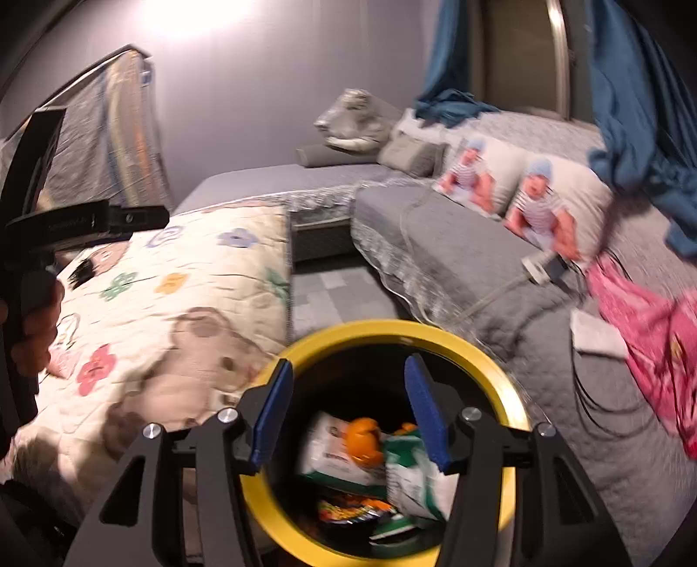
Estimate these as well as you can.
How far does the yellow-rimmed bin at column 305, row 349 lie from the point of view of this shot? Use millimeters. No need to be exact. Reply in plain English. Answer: Estimated at 282 mm.
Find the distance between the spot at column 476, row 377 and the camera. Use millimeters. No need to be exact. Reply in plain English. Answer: That's 256 mm.
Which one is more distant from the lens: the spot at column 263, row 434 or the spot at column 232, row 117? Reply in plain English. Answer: The more distant is the spot at column 232, row 117.
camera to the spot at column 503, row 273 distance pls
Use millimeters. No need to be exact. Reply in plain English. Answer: It's 577 mm away.
